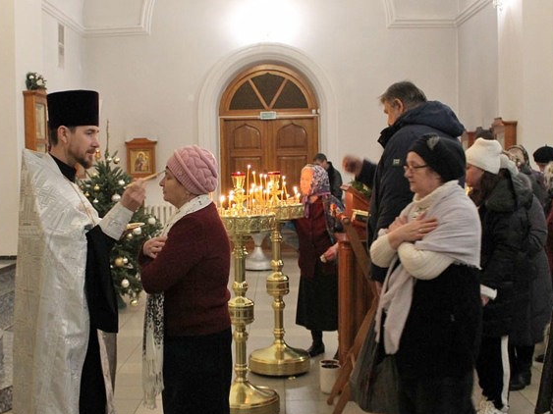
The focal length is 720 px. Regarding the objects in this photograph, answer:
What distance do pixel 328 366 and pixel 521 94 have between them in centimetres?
594

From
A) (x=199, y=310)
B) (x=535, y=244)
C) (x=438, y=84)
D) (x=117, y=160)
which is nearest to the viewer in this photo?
(x=199, y=310)

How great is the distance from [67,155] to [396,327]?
5.41 feet

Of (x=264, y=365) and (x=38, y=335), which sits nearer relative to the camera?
(x=38, y=335)

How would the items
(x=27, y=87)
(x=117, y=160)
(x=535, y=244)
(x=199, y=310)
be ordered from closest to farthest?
(x=199, y=310), (x=535, y=244), (x=117, y=160), (x=27, y=87)

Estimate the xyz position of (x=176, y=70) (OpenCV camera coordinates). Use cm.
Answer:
(-196, -268, 1392)

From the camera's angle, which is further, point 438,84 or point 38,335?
point 438,84

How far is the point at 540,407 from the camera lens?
3.36 metres

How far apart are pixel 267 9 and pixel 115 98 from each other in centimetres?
342

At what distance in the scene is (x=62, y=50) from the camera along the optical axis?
1254 centimetres

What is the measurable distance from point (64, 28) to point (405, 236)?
1085 cm

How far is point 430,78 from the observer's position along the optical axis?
1391cm

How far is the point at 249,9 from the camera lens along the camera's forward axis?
13.9 meters

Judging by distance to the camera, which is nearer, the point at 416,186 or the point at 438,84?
the point at 416,186

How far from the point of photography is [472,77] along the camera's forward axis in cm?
1281

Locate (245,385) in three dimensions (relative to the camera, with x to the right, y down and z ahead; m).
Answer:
(-0.22, 1.24, 4.96)

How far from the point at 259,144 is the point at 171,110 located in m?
1.91

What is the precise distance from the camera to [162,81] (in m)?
13.9

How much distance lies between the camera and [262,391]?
4992 mm

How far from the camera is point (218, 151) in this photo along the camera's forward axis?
14.3 m

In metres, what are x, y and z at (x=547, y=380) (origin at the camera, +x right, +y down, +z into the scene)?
(1.23, 0.79, 3.34)

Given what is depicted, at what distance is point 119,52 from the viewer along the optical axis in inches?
547

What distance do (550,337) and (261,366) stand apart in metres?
3.04
